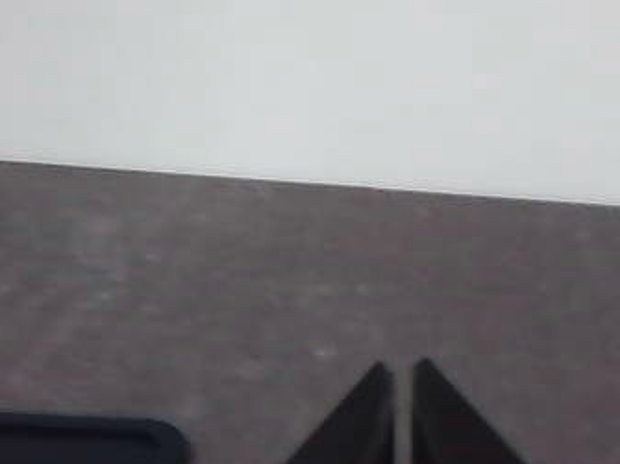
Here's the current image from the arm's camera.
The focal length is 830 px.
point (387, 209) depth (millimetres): 702
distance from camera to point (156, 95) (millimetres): 730
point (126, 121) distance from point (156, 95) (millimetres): 37
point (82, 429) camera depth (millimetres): 425
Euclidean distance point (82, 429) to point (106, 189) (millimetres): 334
